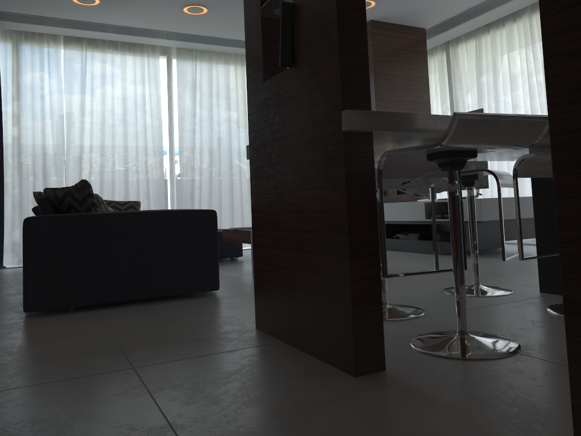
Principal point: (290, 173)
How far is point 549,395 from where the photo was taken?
122 cm

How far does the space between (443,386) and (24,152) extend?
5394 millimetres

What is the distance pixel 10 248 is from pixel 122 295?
136 inches

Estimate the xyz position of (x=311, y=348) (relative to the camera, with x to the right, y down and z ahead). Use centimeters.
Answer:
(7, 57, 163)

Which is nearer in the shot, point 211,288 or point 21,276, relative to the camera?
point 211,288

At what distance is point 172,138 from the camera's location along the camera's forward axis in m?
6.30

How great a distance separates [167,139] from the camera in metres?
6.31

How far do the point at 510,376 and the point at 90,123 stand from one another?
544 cm

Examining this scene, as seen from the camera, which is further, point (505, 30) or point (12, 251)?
point (505, 30)

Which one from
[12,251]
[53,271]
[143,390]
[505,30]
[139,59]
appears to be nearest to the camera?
[143,390]

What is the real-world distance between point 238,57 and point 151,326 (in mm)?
5034

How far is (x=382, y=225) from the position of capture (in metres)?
1.83

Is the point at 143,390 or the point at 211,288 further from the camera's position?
the point at 211,288

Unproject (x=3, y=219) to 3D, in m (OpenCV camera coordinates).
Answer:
(-3.04, 0.49, 5.31)

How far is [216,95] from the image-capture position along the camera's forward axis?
6.49 m

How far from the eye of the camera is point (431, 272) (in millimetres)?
1891

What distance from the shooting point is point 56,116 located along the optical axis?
5676mm

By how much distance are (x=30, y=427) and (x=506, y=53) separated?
234 inches

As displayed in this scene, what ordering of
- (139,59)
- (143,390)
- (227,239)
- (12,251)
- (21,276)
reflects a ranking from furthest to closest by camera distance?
(139,59) > (12,251) > (21,276) > (227,239) > (143,390)

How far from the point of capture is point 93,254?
2612mm

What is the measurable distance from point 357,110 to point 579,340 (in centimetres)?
83

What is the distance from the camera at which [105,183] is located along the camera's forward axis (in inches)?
230

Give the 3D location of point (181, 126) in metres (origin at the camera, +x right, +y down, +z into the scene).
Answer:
(-1.35, -0.58, 6.24)
